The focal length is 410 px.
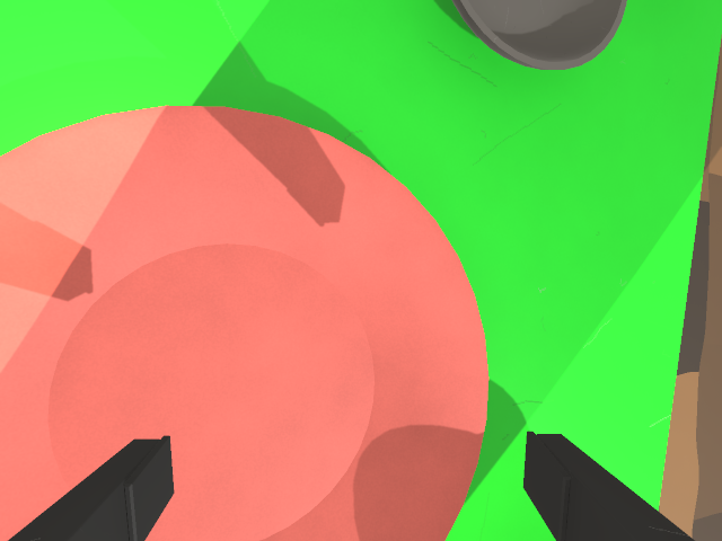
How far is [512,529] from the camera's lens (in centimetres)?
18.3

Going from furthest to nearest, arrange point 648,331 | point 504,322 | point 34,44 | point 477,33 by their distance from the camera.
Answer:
point 648,331
point 504,322
point 477,33
point 34,44

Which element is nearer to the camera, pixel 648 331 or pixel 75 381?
pixel 75 381

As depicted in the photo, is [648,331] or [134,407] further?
[648,331]

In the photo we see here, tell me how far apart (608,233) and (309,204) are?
153mm

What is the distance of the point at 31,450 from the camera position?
11.7cm

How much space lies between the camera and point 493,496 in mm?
180

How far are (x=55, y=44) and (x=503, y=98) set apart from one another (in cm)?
16.4

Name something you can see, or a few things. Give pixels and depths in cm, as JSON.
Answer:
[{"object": "plate", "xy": [235, 329], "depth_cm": 13.8}]

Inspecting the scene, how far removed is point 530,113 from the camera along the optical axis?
184 millimetres

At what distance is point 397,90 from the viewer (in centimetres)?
16.2

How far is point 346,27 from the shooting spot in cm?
15.4

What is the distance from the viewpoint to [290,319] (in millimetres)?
144

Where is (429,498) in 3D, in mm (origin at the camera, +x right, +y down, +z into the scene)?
(25, 83, 150)

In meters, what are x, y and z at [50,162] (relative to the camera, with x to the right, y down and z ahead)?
(-0.081, -0.028, 0.107)

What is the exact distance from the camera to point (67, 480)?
122mm

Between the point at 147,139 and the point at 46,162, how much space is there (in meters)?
0.025

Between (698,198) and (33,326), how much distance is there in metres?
0.303
